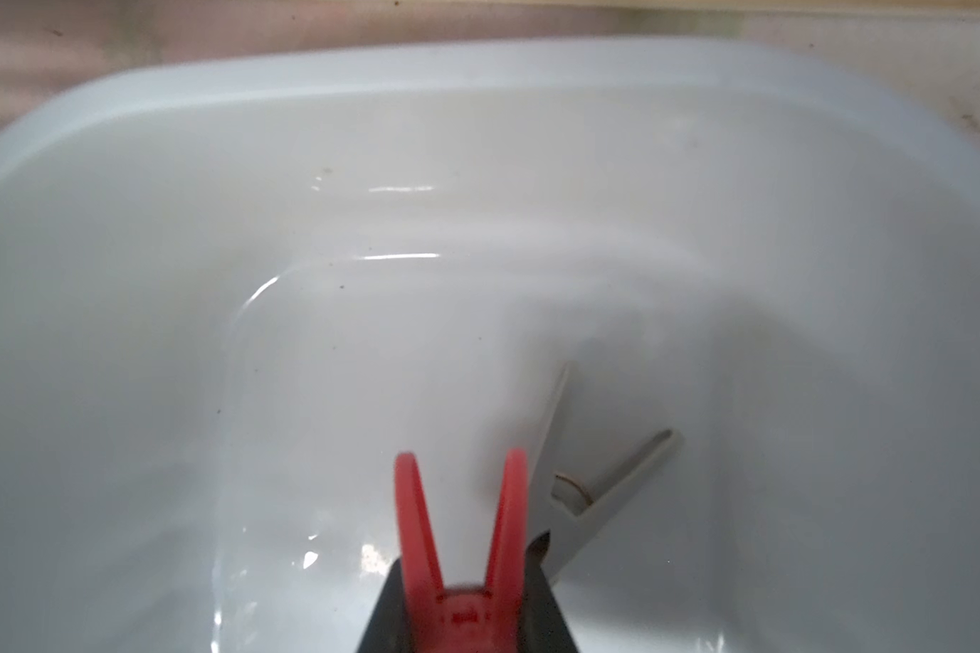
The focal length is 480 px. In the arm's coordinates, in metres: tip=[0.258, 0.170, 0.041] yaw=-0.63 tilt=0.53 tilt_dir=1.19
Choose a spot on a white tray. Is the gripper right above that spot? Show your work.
White tray: at (59, 228)
Where the gripper would land: (457, 575)
Offset right in the image ≈ -0.060 m
Offset up in the image ≈ 0.060 m
Image right, in the arm's axes = (cos(yaw), sin(yaw)) = (cos(-0.63), sin(-0.63)) = (0.808, -0.589)
Image up, in the arm's axes = (-sin(yaw), cos(yaw)) = (0.589, 0.808)
Move = offset right × image right + offset up × image up = -0.060 × (0.808, -0.589) + 0.060 × (0.589, 0.808) = (-0.013, 0.084) m
New position = tip + move = (0.258, 0.170) + (-0.013, 0.084) = (0.245, 0.254) m
Length of the move = √((-0.013)² + 0.084²) = 0.085 m
Lined up (within 0.02 m)? 0.085 ≥ 0.02, so no
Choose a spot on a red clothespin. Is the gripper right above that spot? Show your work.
Red clothespin: at (464, 645)
Where the gripper would land: (457, 575)
Offset right in the image ≈ 0.004 m
Offset up in the image ≈ 0.002 m
Image right, in the arm's axes = (cos(yaw), sin(yaw)) = (cos(-0.63), sin(-0.63)) = (0.808, -0.589)
Image up, in the arm's axes = (-sin(yaw), cos(yaw)) = (0.589, 0.808)
Move = offset right × image right + offset up × image up = 0.004 × (0.808, -0.589) + 0.002 × (0.589, 0.808) = (0.004, -0.001) m
New position = tip + move = (0.258, 0.170) + (0.004, -0.001) = (0.262, 0.169) m
Length of the move = √(0.004² + (-0.001)²) = 0.004 m
Lined up (within 0.02 m)? 0.004 < 0.02, so yes
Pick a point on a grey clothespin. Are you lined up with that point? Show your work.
Grey clothespin: at (599, 488)
Where the gripper would land: (457, 575)
Offset right in the image ≈ 0.030 m
Offset up in the image ≈ 0.010 m
Image right, in the arm's axes = (cos(yaw), sin(yaw)) = (cos(-0.63), sin(-0.63)) = (0.808, -0.589)
Image up, in the arm's axes = (-sin(yaw), cos(yaw)) = (0.589, 0.808)
Move = offset right × image right + offset up × image up = 0.030 × (0.808, -0.589) + 0.010 × (0.589, 0.808) = (0.030, -0.010) m
New position = tip + move = (0.258, 0.170) + (0.030, -0.010) = (0.288, 0.160) m
Length of the move = √(0.030² + (-0.010)²) = 0.032 m
Lined up (within 0.02 m)? 0.032 ≥ 0.02, so no
